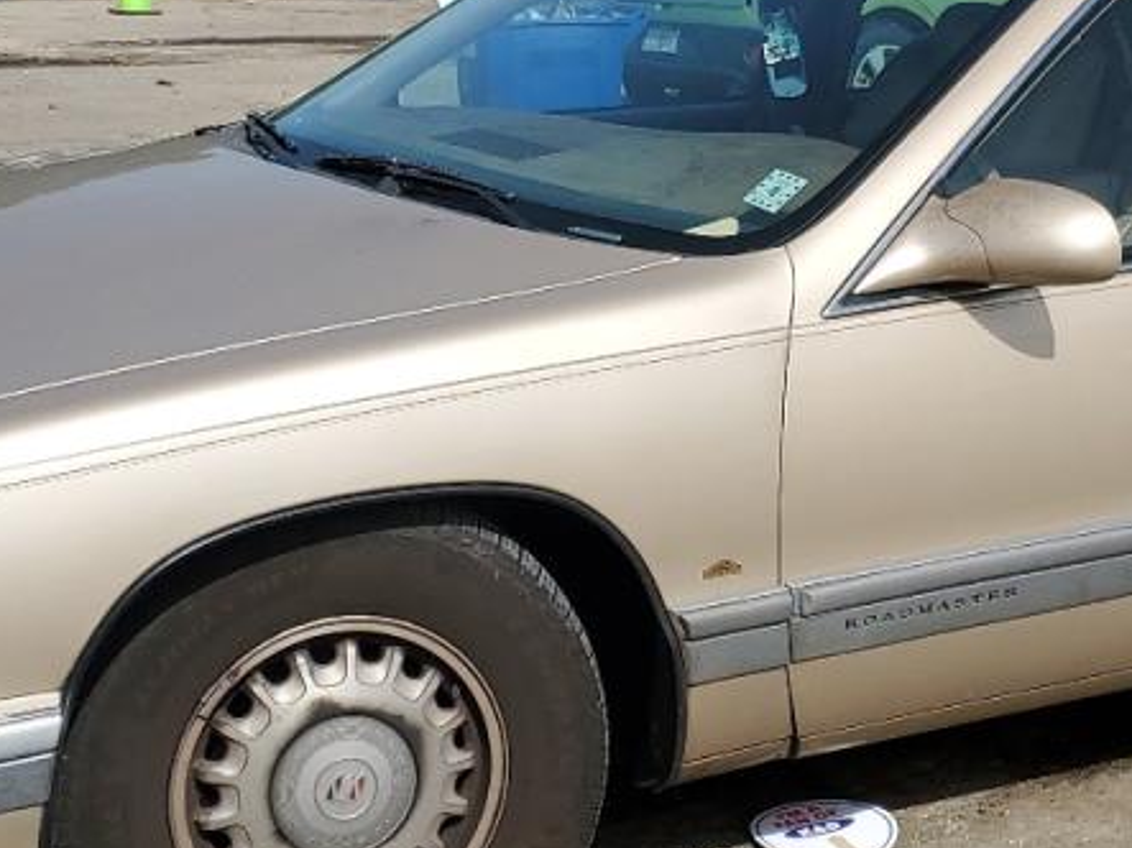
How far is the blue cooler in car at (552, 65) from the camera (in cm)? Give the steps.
Endpoints: (461, 67), (625, 67)
Physical size ≈ 29.8 cm
Size in the image = 625 − 461 = 164 px
Focal length ≈ 2610 px
Distance from the camera = focal length × physical size / size in the image = 2610 × 29.8 / 164 = 474.3 cm
